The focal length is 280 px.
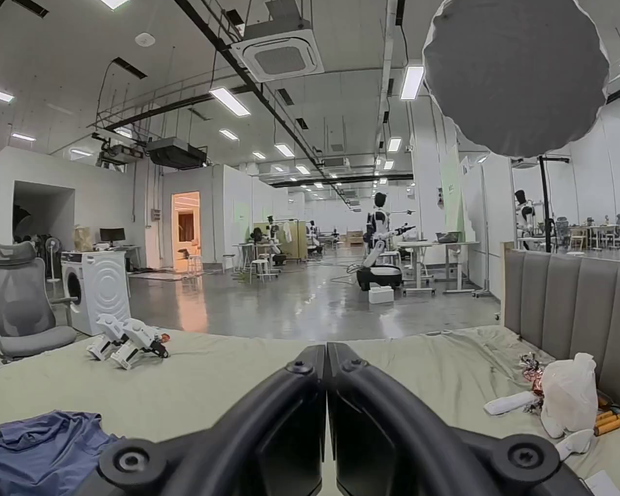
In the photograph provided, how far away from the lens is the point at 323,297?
418.9cm

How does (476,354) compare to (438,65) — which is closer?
(476,354)

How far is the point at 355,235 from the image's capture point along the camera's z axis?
7.956 m

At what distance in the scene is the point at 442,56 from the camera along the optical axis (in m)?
0.874

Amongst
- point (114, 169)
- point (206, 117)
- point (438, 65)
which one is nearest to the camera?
point (438, 65)

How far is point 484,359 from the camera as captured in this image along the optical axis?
77.1 centimetres

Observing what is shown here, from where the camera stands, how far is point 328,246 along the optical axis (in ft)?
26.584

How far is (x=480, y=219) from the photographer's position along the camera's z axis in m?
3.296

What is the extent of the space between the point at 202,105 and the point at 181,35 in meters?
3.212

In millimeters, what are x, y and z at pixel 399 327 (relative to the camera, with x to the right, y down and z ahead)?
(883, 809, 2610)

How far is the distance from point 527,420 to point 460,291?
3.509 m

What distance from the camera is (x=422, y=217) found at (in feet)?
19.114

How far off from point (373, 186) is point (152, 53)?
6984mm

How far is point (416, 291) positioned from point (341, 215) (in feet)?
14.723

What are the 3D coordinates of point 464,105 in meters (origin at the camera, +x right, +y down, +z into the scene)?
(0.675, -0.622, 0.982)

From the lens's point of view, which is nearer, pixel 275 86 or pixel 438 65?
pixel 438 65

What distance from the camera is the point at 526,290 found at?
2.713ft

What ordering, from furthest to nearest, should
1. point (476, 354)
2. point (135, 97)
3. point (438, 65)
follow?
point (135, 97)
point (438, 65)
point (476, 354)

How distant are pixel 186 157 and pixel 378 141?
553.7cm

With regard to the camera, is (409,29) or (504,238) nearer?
(504,238)

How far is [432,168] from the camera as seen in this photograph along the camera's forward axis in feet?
18.906

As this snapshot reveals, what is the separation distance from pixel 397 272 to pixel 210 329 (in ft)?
9.026

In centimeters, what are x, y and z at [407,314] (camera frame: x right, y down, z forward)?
(110.4, 77.3, 297.9)
